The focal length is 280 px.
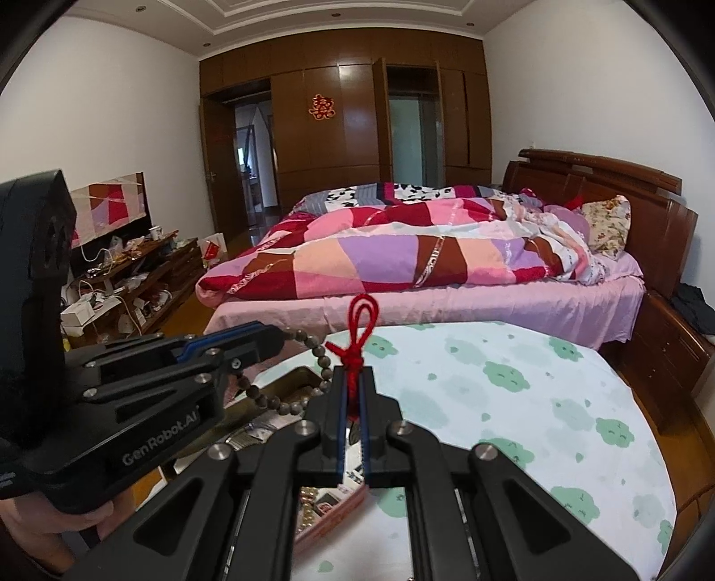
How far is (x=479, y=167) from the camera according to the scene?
2.789 metres

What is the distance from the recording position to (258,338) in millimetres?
140

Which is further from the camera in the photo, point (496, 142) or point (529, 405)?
point (496, 142)

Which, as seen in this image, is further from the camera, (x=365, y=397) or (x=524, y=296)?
(x=524, y=296)

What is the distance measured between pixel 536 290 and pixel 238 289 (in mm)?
1027

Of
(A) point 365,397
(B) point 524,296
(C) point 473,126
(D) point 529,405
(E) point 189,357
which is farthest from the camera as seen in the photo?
(C) point 473,126

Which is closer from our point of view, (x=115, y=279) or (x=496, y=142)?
(x=115, y=279)

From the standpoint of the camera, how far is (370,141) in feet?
8.988

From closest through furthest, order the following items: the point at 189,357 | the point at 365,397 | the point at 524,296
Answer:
1. the point at 365,397
2. the point at 189,357
3. the point at 524,296

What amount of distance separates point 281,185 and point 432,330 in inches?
122.65

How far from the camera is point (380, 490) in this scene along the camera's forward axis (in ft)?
0.700

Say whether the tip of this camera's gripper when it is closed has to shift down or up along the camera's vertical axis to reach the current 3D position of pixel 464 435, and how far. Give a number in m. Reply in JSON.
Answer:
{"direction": "down", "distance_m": 0.104}

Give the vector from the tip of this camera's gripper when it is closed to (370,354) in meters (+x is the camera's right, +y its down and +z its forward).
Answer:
(0.029, 0.031, 0.247)

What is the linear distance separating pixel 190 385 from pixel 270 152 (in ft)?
15.951

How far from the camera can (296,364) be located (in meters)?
0.370

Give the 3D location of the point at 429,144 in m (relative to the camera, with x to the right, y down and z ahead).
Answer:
(1.059, -2.107, 3.041)

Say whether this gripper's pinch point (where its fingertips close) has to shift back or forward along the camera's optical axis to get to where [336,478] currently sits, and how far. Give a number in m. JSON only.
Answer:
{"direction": "back", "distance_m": 0.063}

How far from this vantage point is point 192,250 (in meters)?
2.018

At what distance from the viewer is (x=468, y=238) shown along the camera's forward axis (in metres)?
0.927

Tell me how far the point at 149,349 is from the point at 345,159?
321.2 cm

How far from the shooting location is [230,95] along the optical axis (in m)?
2.608

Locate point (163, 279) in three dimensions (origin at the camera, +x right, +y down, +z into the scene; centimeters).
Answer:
(-141.3, -19.3, 174.3)

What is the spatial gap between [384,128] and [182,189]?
224.2cm

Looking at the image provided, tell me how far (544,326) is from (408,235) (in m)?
0.591

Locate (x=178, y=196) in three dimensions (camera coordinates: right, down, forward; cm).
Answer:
(-174.9, -111.4, 224.9)

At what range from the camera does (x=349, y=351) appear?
0.117 m

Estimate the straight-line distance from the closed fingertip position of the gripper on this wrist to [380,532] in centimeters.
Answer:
16.7
